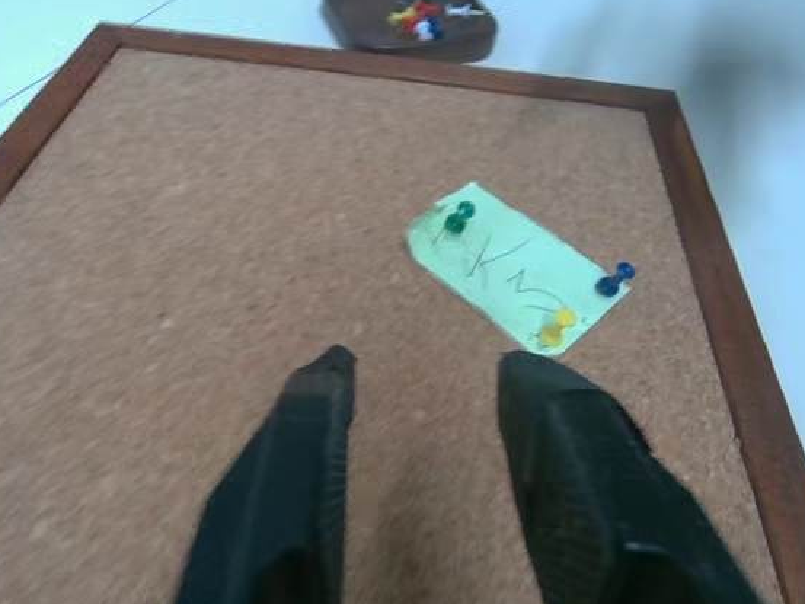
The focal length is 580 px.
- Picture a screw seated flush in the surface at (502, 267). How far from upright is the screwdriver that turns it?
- Around 3°.
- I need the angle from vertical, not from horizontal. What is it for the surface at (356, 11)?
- Around 88°.
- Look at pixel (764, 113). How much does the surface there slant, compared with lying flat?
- Around 0°.
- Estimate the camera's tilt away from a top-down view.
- Around 39°.
